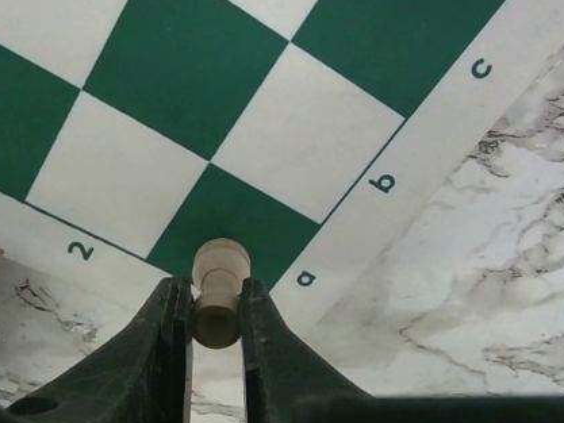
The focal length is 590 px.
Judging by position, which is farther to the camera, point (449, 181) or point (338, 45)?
point (449, 181)

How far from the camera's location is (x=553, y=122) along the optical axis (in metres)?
0.160

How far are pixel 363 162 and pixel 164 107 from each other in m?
0.054

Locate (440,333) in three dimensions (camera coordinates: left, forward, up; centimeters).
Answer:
(-5.1, 19.5, -4.0)

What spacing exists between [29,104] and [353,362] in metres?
0.129

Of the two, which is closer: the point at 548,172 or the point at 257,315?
the point at 257,315

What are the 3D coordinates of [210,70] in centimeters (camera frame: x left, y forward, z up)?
(1.8, 14.2, 3.4)

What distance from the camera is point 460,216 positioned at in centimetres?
17.2

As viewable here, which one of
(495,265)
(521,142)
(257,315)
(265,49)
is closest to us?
(257,315)

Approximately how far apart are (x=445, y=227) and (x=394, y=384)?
64 millimetres

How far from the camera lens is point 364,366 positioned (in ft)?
0.654

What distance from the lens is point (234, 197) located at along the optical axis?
16.0cm

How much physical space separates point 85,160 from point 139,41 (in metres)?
0.035

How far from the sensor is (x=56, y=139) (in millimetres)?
146

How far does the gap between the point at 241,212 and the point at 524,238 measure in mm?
85

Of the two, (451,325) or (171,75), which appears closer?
(171,75)

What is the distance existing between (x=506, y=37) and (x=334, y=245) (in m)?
0.070

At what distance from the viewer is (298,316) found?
0.184 m

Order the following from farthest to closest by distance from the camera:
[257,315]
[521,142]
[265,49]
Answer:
1. [521,142]
2. [265,49]
3. [257,315]

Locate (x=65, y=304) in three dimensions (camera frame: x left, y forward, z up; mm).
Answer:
(66, 175, -29)

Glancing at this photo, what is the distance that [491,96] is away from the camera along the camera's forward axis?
153 millimetres

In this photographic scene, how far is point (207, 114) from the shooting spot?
0.148m

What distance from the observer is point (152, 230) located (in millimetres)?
163
